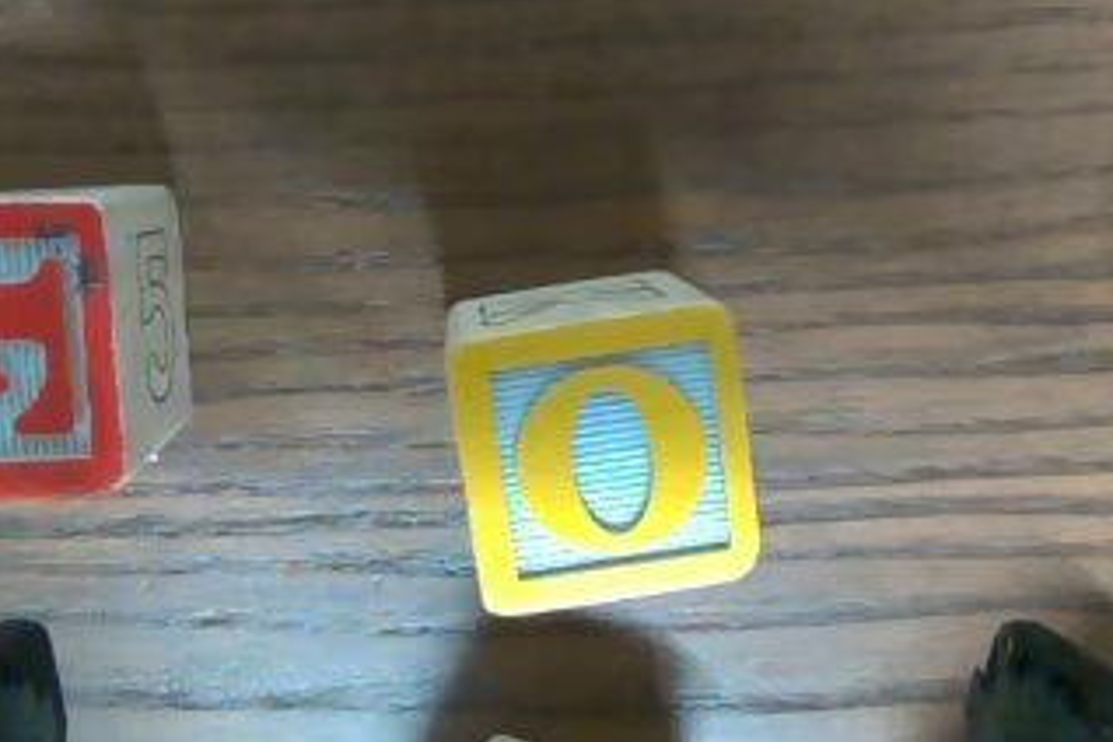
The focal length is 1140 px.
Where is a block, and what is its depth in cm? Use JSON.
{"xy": [589, 362], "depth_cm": 11.4}
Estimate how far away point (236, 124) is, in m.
0.14
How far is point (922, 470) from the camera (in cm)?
14.8
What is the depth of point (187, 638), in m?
0.15
